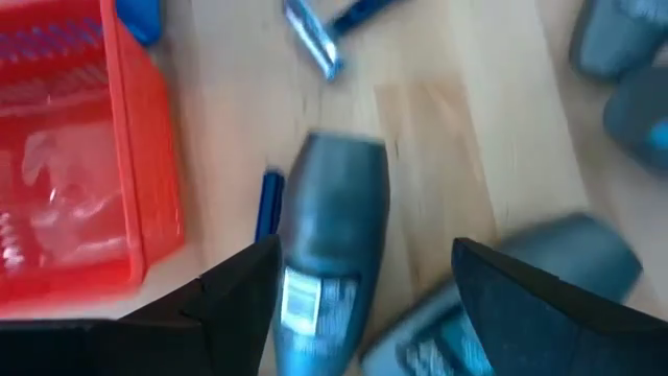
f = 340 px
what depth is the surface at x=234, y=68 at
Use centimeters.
17.4 cm.
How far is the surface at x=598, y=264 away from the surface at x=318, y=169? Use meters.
0.110 m.
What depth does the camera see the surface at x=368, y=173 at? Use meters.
0.128 m.
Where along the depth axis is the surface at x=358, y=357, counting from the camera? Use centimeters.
15.6 cm.
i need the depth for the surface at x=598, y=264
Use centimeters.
12.5 cm.
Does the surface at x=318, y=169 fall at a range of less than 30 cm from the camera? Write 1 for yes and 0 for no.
1
